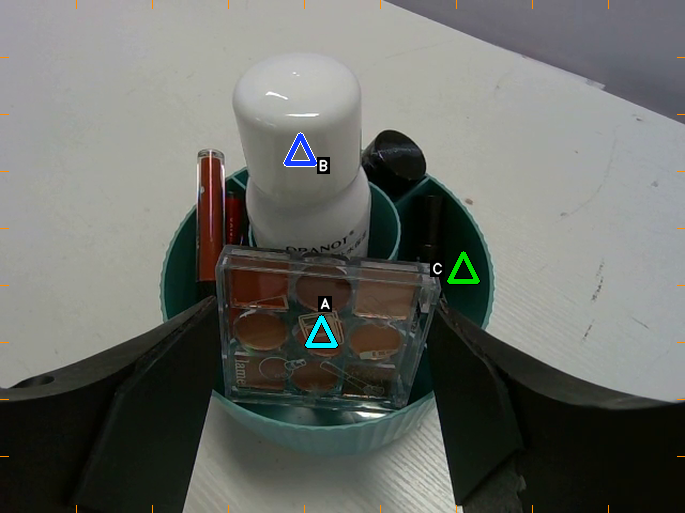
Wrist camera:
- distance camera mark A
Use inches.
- That's 5.6 in.
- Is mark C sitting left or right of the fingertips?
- From what I can see, right.
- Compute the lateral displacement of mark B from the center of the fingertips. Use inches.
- 0.2 in to the left or so.
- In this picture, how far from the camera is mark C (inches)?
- Its depth is about 8.4 in.
